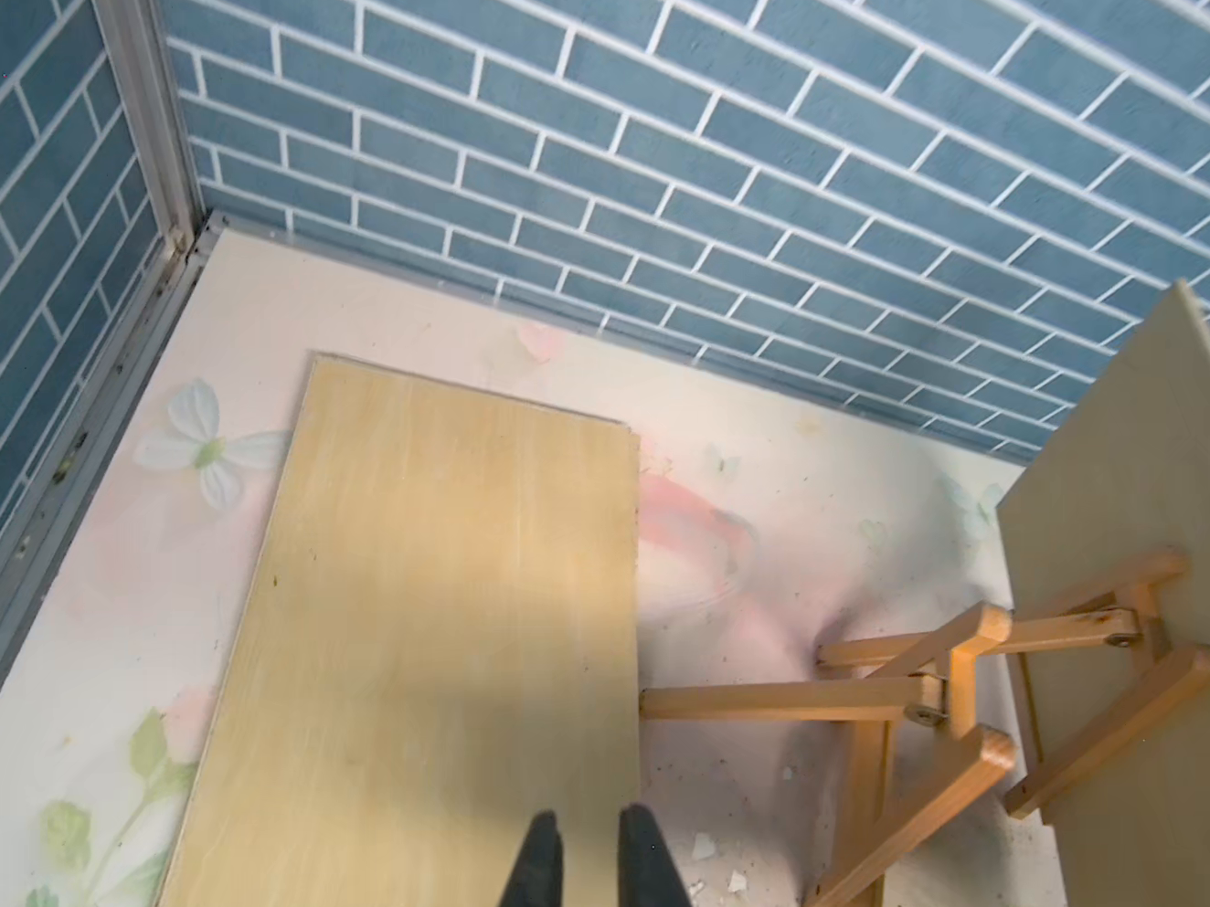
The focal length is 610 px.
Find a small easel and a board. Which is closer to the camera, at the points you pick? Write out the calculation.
Small easel: at (918, 685), depth: about 34.6 cm
Board: at (424, 708), depth: about 44.5 cm
Comparison: 34.6 < 44.5
Closer to the camera: small easel
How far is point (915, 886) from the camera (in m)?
0.52
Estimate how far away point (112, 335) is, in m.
0.52
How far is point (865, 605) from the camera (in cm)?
64.4
